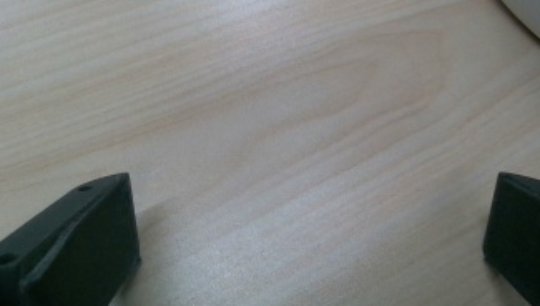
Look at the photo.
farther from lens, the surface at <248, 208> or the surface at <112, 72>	the surface at <112, 72>
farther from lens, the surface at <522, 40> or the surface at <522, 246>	the surface at <522, 40>
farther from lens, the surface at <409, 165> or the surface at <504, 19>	the surface at <504, 19>
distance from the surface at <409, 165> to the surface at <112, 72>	110mm
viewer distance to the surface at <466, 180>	112mm
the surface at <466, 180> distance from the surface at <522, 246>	38mm
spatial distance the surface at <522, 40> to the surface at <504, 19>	12mm
